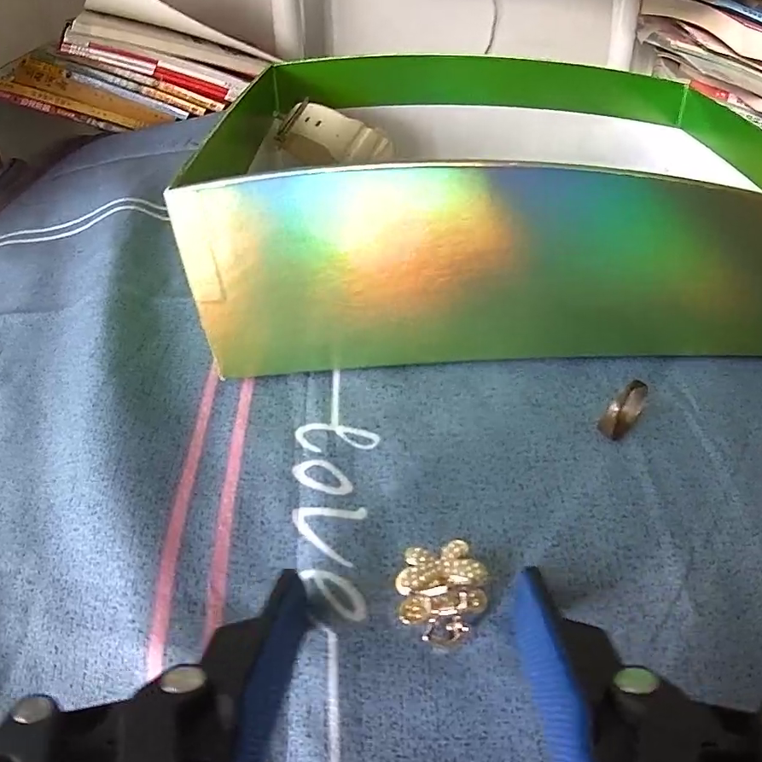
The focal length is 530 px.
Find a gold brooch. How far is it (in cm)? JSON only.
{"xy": [439, 596], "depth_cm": 11.8}
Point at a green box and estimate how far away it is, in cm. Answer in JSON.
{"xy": [526, 282], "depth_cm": 15.0}
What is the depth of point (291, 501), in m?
0.14
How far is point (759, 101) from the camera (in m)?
0.28
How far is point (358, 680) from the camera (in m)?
0.11
